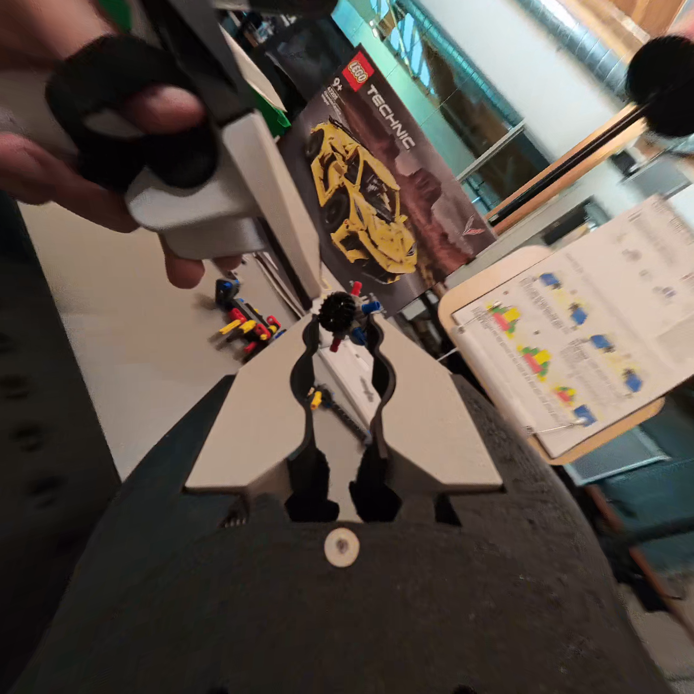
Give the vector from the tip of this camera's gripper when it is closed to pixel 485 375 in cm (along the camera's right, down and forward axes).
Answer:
(23.6, 6.3, 34.2)

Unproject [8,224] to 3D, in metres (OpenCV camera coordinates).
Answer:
(-0.171, -0.062, 0.147)

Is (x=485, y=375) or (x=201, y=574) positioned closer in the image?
(x=201, y=574)

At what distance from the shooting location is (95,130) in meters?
0.10

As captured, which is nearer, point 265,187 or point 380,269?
point 265,187

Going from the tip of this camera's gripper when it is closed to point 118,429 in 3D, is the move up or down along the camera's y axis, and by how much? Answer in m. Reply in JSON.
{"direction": "down", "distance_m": 0.058}

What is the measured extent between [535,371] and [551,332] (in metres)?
0.07

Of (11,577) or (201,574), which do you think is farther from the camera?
(11,577)

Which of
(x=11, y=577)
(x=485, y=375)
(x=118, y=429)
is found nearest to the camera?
(x=11, y=577)

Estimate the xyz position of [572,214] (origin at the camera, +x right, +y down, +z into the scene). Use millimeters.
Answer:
(2600, -1526, 3354)

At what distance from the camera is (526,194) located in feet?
4.63

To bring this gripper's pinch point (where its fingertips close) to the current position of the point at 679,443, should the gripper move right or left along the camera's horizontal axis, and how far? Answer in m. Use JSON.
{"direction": "right", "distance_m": 3.746}

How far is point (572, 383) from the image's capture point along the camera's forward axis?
48.2cm

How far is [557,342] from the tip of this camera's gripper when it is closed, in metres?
0.50

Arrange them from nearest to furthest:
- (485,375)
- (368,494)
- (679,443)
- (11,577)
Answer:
(11,577) < (368,494) < (485,375) < (679,443)

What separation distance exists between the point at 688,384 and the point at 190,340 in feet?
16.43

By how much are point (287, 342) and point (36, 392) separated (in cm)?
10.7

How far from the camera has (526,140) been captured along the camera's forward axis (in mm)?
3487

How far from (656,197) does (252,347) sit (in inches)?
29.72

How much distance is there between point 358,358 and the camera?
0.43m

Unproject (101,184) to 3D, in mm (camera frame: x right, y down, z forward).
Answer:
(-99, -65, 117)

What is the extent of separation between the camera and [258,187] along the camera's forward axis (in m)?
0.10

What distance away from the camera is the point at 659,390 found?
1.528 feet

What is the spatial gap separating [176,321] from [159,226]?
0.13 meters

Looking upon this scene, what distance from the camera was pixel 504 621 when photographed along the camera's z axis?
42 millimetres

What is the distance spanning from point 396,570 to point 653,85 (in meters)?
2.04

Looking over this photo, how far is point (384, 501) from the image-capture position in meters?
0.25
